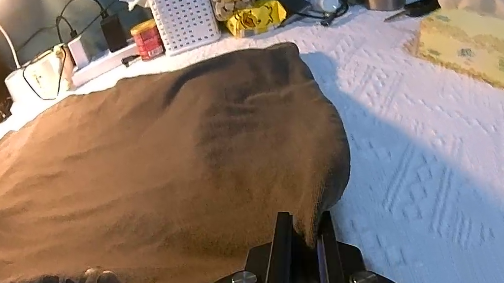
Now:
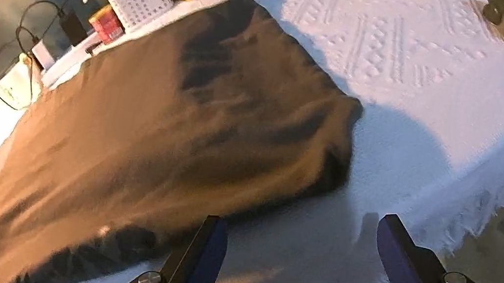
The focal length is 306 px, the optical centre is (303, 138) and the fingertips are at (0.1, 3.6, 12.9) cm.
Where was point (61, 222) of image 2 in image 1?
[61, 244]
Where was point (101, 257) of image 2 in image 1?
out of view
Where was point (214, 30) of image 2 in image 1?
[253, 84]
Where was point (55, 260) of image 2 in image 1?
out of view
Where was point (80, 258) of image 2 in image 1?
out of view
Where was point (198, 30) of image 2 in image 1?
[237, 80]
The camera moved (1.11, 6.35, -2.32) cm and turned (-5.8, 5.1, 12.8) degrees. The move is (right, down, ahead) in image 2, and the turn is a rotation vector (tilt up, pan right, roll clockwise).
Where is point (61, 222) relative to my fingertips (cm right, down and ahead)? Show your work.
In image 1: (61, 244)
Lens distortion: too large to triangulate
Estimated depth ≈ 19.1 cm
Right of the camera ≈ -20.5 cm
Down from the camera ≈ 7.1 cm
From the fingertips = (right, down, depth) − fingertips = (-20.5, 7.1, 19.1) − (0.1, 3.6, 12.9) = (-20.6, 3.5, 6.2) cm
Is that point where the fingertips would close? no
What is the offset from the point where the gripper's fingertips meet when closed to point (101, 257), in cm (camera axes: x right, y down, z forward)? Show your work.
In image 1: out of view, so can't triangulate
Estimated depth ≈ 14.5 cm
Right of the camera ≈ -12.2 cm
Down from the camera ≈ 7.2 cm
From the fingertips = (right, down, depth) − fingertips = (-12.2, 7.2, 14.5) − (0.1, 3.6, 12.9) = (-12.3, 3.6, 1.6) cm
Is that point where the fingertips would close? no
